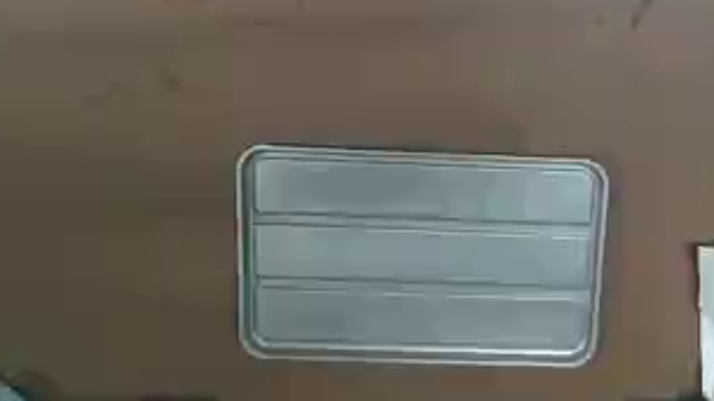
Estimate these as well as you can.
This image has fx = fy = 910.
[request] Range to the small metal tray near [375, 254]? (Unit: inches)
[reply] Approx. 23.4 inches.
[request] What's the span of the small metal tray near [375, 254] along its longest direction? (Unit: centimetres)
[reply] Approx. 23.7 centimetres.
